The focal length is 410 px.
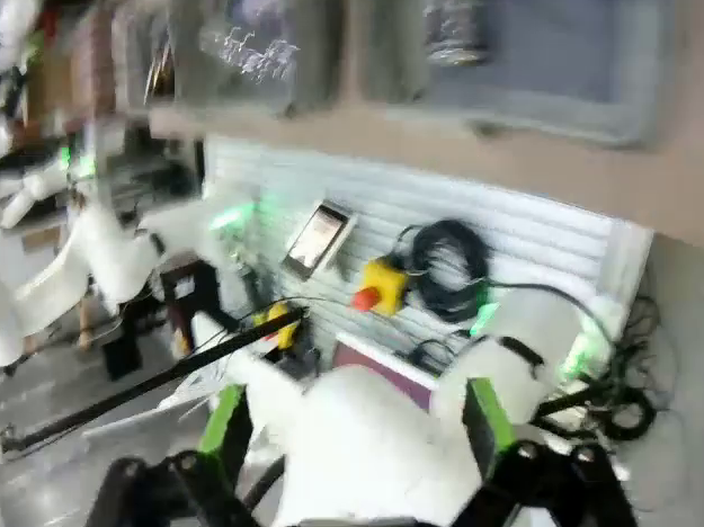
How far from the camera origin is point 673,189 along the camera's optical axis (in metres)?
0.284

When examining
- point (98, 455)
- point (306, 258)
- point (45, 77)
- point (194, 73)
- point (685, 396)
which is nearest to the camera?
point (194, 73)

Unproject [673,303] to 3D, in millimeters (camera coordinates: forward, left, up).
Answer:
(997, -1025, -121)

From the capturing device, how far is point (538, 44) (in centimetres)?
32.1

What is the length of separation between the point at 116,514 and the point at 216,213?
3.082ft

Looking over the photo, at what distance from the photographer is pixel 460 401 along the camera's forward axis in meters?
0.367

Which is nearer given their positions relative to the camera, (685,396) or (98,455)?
(685,396)

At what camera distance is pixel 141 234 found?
0.854 meters

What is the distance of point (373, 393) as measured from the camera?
31.7 cm

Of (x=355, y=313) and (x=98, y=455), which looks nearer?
(x=355, y=313)

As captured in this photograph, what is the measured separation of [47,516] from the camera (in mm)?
2013

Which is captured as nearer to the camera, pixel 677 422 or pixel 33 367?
pixel 677 422

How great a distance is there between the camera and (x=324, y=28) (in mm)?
445

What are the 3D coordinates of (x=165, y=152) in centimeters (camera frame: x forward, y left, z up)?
(226.1, 115.6, 69.2)

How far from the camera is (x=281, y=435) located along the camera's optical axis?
99.5cm

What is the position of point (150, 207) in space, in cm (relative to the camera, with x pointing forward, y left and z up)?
(220.6, 120.8, 33.9)

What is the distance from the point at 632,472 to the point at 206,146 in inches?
75.93

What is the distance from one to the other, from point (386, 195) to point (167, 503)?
636mm

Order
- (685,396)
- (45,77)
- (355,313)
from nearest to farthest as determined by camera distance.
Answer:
(355,313)
(685,396)
(45,77)

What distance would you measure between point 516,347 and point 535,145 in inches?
8.57

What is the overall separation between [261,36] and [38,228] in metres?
2.775

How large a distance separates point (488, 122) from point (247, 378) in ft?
2.938

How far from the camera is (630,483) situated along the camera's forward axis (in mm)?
1205
